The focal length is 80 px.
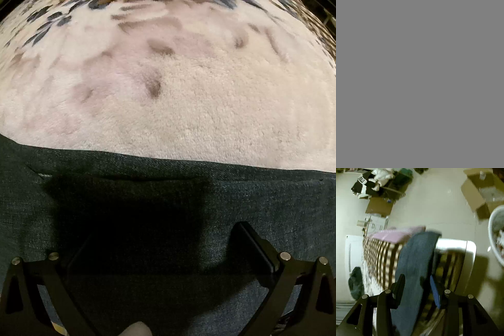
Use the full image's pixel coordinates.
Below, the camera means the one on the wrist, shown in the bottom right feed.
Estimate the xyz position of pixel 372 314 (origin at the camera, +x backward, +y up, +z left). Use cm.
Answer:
(-4.7, -6.0, 4.6)

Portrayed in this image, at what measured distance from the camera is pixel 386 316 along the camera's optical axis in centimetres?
4.1

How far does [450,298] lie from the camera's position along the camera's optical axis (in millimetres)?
64

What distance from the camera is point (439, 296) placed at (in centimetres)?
7.0

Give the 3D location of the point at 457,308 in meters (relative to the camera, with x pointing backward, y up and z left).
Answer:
(-0.050, -0.048, -0.034)

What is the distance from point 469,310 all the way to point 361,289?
1.97m

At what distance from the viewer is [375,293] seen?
0.35 metres

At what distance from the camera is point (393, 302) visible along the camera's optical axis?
0.06m

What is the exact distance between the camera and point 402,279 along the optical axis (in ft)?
0.33

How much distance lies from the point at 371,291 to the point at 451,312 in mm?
540

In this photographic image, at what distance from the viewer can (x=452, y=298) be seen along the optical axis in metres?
0.06

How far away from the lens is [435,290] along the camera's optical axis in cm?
8.3
